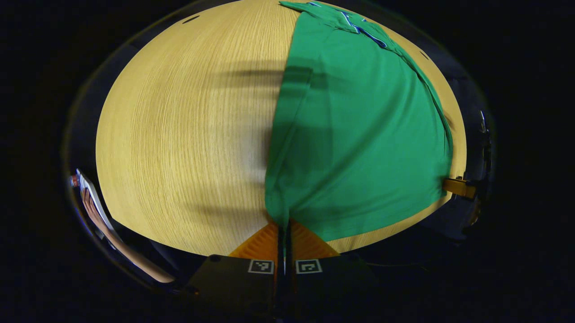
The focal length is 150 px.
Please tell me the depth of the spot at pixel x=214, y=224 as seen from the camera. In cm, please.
approximately 16.3 cm
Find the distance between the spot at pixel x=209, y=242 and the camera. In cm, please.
approximately 17.0 cm
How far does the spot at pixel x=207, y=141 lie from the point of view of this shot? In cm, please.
approximately 14.7 cm
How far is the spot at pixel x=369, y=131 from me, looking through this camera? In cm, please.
approximately 16.2 cm
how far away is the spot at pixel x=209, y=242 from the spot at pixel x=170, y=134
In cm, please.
approximately 19.0 cm
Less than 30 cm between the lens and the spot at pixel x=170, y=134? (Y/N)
Y
